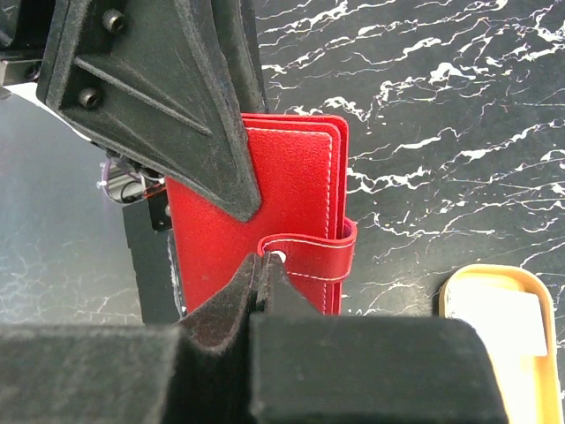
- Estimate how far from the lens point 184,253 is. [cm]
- Around 17.2 cm
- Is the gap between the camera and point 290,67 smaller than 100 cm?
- Yes
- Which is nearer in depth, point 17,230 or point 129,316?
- Point 129,316
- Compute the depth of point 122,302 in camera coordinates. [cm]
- Around 51.2 cm
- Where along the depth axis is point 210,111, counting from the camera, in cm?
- Around 13.1 cm
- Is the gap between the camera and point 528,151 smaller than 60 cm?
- Yes
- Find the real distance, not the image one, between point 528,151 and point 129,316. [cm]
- Around 54.8 cm
